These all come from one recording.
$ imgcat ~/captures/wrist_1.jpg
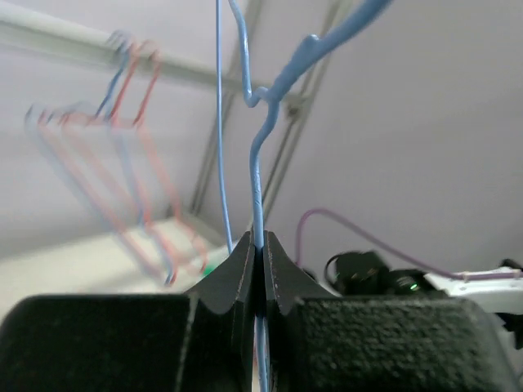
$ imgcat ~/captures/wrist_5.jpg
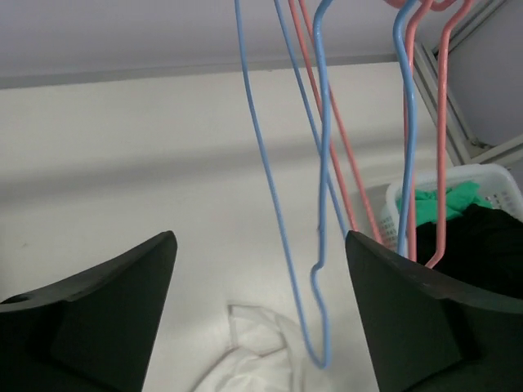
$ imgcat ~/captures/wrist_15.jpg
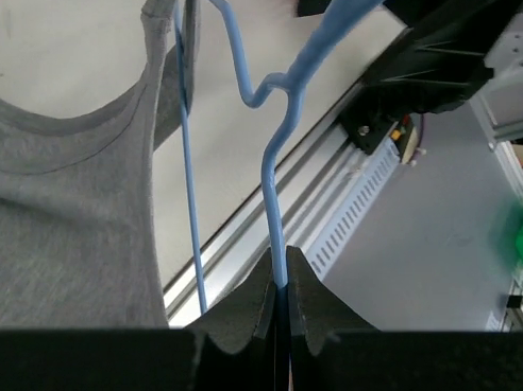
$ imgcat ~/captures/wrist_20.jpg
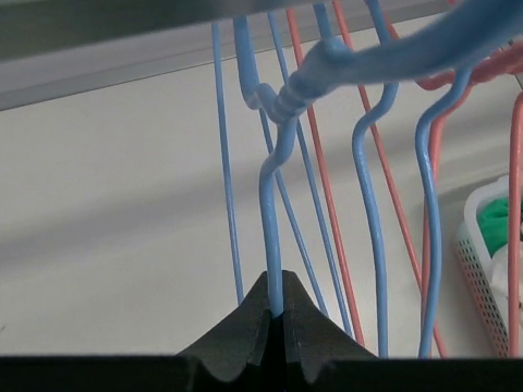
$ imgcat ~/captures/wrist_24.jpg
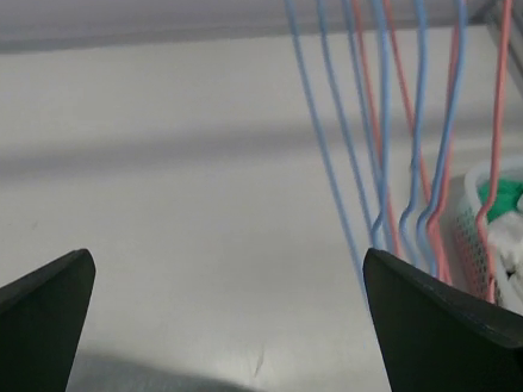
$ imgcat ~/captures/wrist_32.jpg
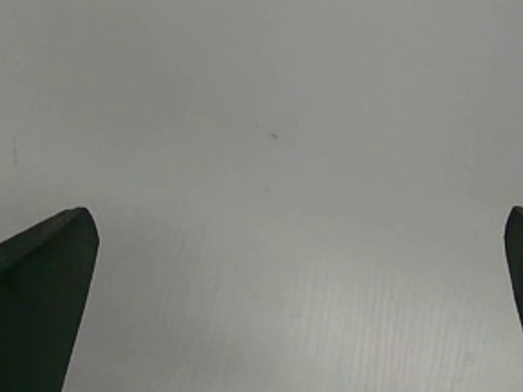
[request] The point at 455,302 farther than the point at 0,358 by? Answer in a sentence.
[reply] The additional distance from the camera to the point at 455,302, beyond the point at 0,358, is 31.2 cm.
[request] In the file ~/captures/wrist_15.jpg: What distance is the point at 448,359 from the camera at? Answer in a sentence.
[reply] Looking through the camera, the point at 448,359 is about 3.1 cm away.
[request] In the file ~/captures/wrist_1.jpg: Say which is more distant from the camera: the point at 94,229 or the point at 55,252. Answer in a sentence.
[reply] Of the point at 94,229 and the point at 55,252, the one with the larger depth is the point at 94,229.
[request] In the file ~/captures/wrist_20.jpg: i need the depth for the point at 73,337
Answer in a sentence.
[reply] The point at 73,337 is at a depth of 47.8 cm.
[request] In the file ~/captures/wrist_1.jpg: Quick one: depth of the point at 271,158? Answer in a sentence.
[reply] Measured from the camera, the point at 271,158 is 91.5 cm away.
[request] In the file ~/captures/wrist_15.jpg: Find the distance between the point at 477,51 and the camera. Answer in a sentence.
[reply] From where the picture was taken, the point at 477,51 is about 24.9 cm away.
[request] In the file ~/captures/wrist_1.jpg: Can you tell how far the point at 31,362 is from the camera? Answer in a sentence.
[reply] Relative to the camera, the point at 31,362 sits at a depth of 3.0 cm.
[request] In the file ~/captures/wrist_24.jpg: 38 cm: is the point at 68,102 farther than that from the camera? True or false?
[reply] True.
